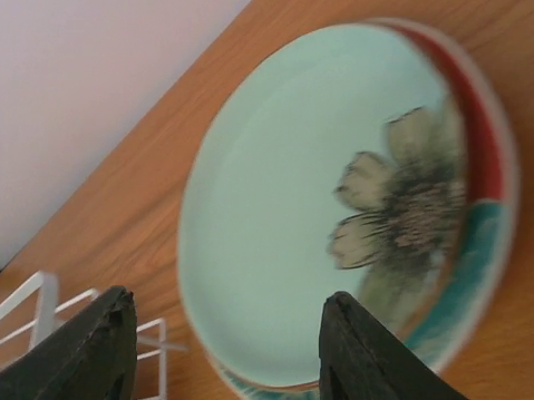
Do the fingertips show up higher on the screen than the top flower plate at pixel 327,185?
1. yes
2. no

2

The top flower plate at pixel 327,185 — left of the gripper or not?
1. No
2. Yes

1

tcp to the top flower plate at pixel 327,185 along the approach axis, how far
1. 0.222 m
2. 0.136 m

2

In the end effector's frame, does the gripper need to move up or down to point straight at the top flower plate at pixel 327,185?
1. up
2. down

2

